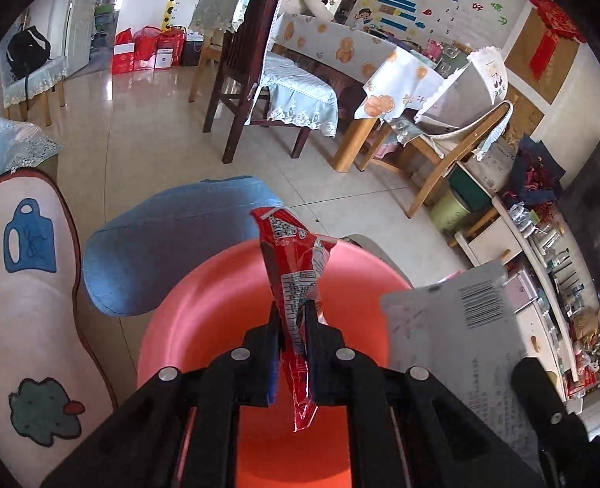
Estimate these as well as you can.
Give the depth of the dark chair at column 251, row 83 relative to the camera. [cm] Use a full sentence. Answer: In this image, the depth of the dark chair at column 251, row 83 is roughly 70.7cm.
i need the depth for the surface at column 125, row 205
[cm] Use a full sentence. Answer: In this image, the depth of the surface at column 125, row 205 is roughly 69.9cm.
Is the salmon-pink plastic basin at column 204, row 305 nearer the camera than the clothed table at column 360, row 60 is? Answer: yes
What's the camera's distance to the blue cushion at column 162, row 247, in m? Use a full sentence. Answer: The estimated depth of the blue cushion at column 162, row 247 from the camera is 0.205m.
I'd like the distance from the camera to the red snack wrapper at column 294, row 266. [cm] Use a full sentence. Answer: In camera coordinates, the red snack wrapper at column 294, row 266 has a depth of 10.7cm.
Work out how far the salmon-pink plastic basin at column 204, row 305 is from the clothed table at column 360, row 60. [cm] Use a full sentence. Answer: The straight-line distance between the salmon-pink plastic basin at column 204, row 305 and the clothed table at column 360, row 60 is 125.7cm.
